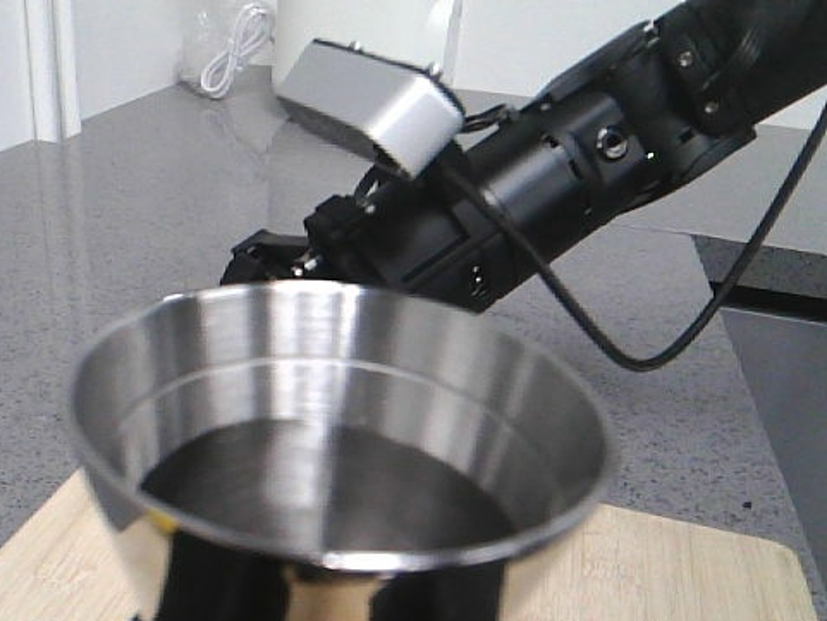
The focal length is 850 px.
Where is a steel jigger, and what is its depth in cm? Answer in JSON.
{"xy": [322, 463], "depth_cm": 9.6}
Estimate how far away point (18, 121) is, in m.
0.825
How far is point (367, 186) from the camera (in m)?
0.351
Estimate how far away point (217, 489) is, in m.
0.093
